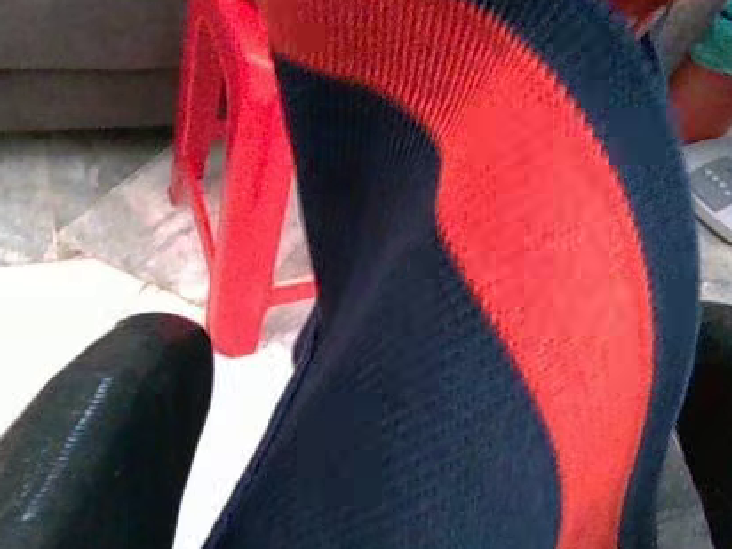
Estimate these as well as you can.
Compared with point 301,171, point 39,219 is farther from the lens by ninety-four centimetres.
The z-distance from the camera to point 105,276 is ninety-nine centimetres.
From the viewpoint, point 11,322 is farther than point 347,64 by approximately eighty-five centimetres.
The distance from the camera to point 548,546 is seven centimetres.
